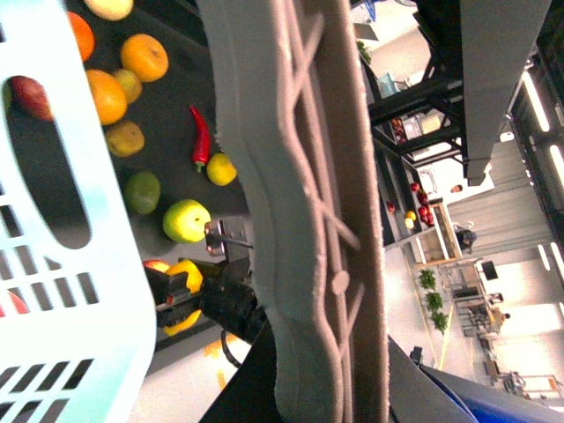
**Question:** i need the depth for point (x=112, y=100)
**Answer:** 52.6 centimeters

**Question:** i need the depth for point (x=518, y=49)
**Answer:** 55.9 centimeters

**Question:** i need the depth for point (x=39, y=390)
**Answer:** 21.2 centimeters

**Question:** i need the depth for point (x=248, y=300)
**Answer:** 39.3 centimeters

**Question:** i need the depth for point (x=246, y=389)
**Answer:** 6.3 centimeters

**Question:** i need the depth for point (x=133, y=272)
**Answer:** 24.9 centimeters

